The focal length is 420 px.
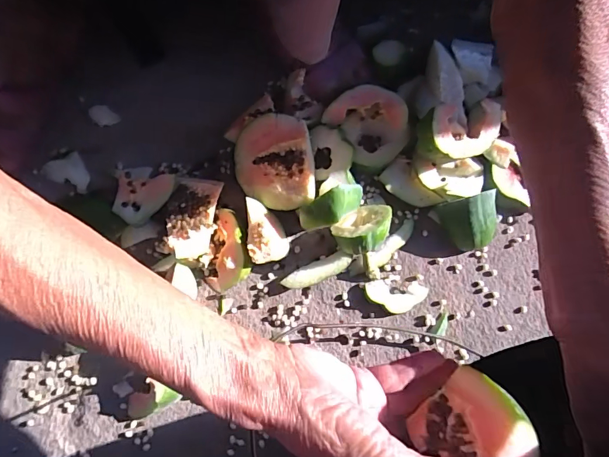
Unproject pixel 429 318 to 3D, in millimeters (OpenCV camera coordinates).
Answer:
(139, 101, 463)

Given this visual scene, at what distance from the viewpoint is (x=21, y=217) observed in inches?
7.30

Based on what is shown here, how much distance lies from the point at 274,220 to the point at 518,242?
0.28 metres

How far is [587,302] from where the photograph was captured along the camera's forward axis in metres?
0.23

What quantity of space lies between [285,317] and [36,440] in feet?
0.94

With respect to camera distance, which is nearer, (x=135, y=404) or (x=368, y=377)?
(x=368, y=377)

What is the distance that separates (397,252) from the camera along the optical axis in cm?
47.5

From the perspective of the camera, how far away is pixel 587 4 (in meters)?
0.23

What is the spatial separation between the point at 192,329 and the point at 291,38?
27.2 centimetres

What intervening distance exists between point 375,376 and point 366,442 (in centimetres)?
6.7

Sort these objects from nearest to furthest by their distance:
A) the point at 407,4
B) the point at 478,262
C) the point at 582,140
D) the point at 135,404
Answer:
the point at 582,140 < the point at 135,404 < the point at 478,262 < the point at 407,4

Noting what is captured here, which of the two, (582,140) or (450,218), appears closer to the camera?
(582,140)

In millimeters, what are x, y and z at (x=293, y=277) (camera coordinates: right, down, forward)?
(-12, 55, 459)

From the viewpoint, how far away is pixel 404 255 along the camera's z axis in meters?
0.47

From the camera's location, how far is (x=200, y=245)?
434 mm

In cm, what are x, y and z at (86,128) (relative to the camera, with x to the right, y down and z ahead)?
(-25.5, -11.6, 48.6)

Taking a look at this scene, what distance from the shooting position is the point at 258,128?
1.466 feet

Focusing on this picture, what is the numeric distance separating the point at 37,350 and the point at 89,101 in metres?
0.28

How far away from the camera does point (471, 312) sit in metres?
0.47

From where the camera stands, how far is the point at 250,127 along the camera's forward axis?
0.45m

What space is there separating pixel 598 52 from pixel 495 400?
0.20 m

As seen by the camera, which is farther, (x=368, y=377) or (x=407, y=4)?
(x=407, y=4)

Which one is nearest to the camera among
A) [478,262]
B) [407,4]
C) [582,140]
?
[582,140]
